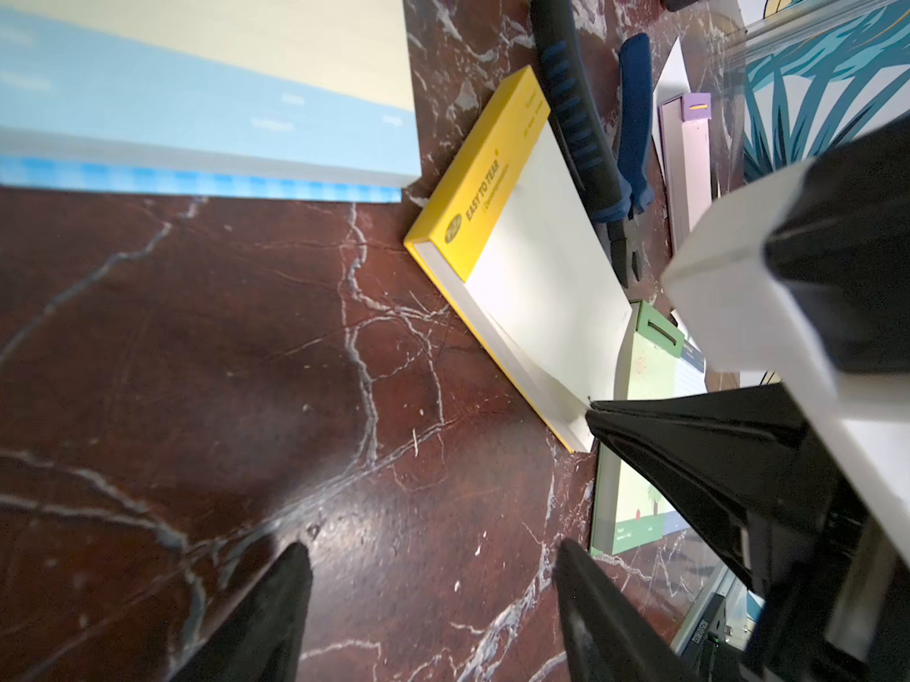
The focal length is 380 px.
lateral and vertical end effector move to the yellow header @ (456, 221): Right 0.4 inches; up 2.5 inches.
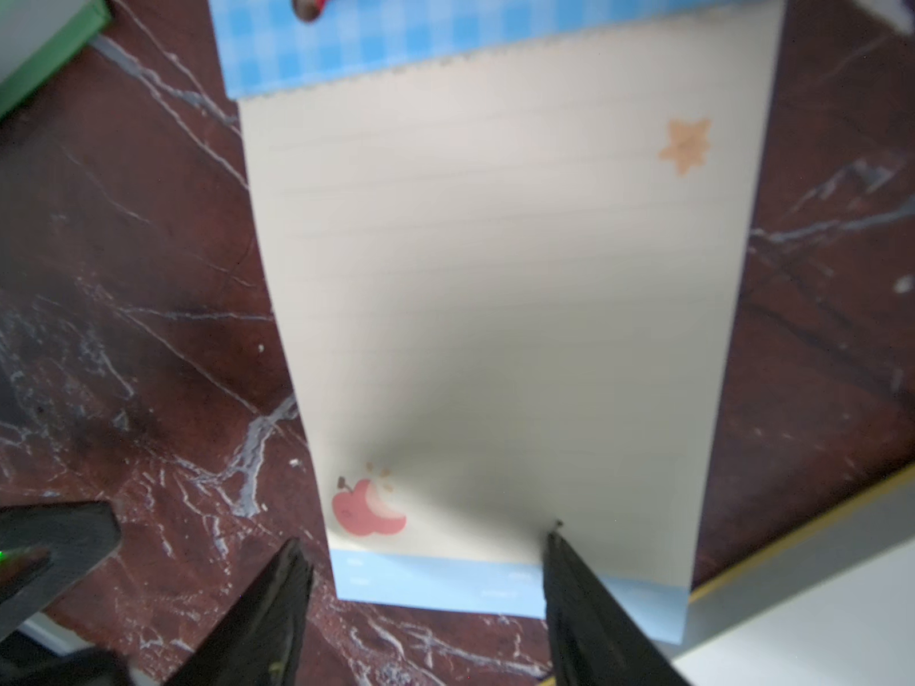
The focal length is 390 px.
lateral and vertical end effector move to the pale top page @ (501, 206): Right 0.6 inches; up 3.0 inches.
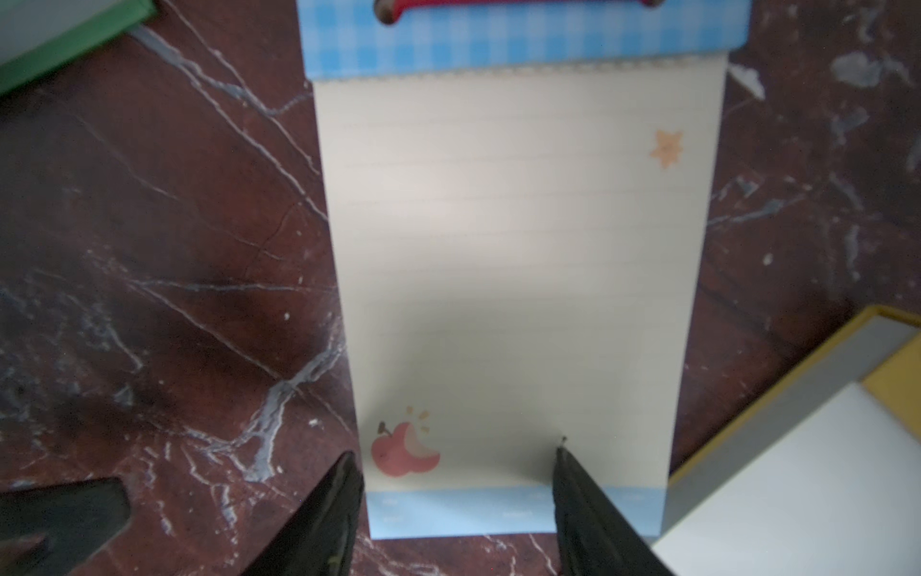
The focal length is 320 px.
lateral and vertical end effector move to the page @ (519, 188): Right 0.6 inches; up 2.8 inches.
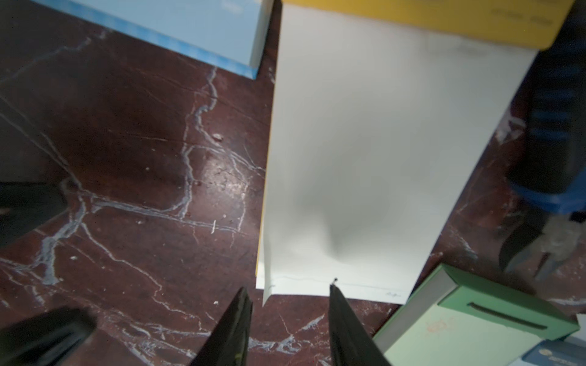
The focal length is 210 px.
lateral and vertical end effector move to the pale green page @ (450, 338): Right 4.2 inches; down 2.4 inches.
